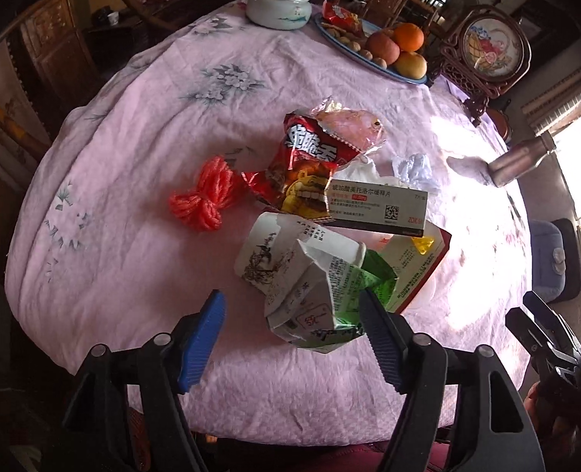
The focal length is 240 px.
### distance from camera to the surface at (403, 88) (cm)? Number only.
39

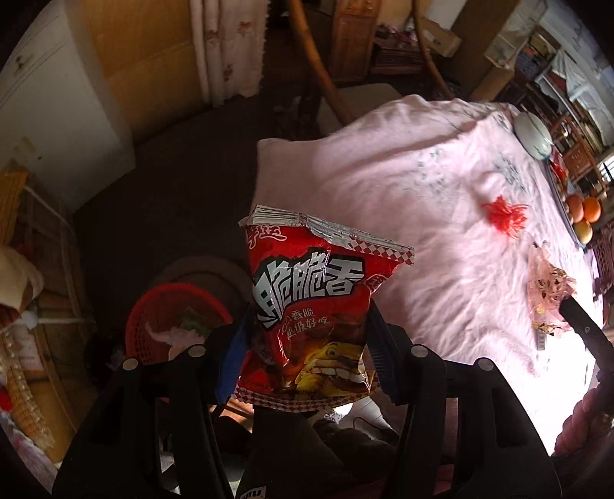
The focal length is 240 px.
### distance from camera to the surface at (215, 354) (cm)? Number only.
7

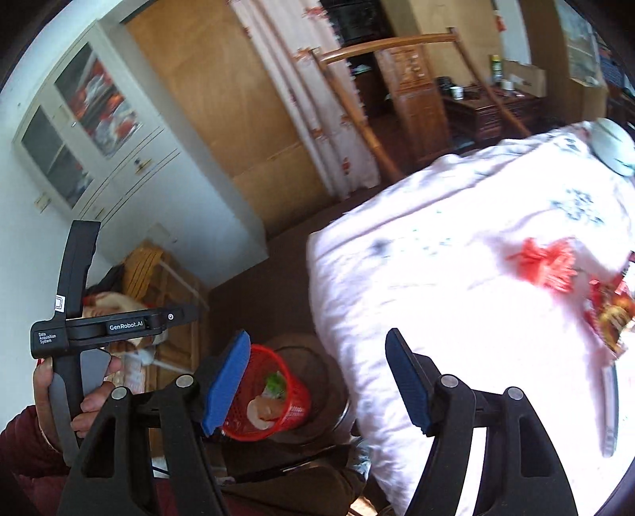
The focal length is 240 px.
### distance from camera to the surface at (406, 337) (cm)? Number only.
20

